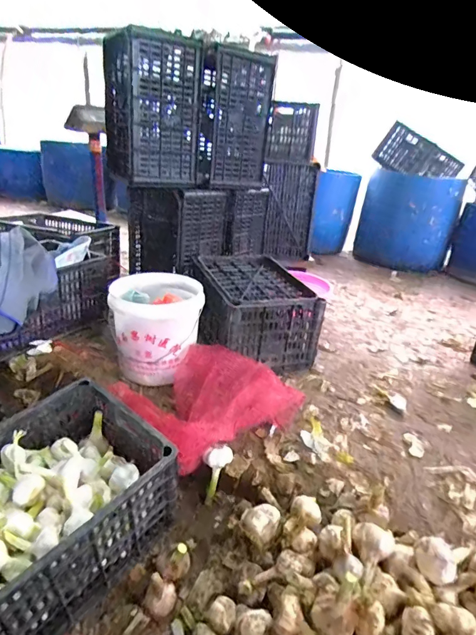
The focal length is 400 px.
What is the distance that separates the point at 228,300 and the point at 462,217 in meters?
1.849

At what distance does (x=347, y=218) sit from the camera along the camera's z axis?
98.86 inches

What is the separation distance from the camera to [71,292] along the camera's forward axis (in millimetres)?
1266

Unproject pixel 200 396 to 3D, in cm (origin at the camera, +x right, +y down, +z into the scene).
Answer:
(-8.9, 19.0, 97.0)

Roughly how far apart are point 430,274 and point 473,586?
1.949 metres

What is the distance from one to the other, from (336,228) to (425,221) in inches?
19.53

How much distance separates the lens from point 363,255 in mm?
2470

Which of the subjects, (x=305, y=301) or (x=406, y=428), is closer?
(x=406, y=428)

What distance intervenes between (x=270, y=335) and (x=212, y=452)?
15.85 inches

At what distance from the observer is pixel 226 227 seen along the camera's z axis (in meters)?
1.526

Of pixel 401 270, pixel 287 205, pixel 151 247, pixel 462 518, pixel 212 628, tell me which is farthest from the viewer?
pixel 401 270

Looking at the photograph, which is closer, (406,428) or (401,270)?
(406,428)

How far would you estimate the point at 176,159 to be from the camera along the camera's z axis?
1.301 meters

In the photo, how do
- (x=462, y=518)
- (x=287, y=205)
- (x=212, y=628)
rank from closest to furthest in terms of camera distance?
1. (x=212, y=628)
2. (x=462, y=518)
3. (x=287, y=205)

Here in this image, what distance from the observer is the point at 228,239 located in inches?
61.21

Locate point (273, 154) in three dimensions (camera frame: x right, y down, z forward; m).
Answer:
(0.149, -0.682, 1.696)

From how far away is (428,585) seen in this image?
687mm

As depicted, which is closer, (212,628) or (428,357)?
(212,628)

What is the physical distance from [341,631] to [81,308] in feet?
3.674

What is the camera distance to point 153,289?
1151 millimetres

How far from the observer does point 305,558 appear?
2.392 feet

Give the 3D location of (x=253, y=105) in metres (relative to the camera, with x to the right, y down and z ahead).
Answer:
(0.055, -0.736, 1.402)

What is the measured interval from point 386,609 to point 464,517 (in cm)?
27.1
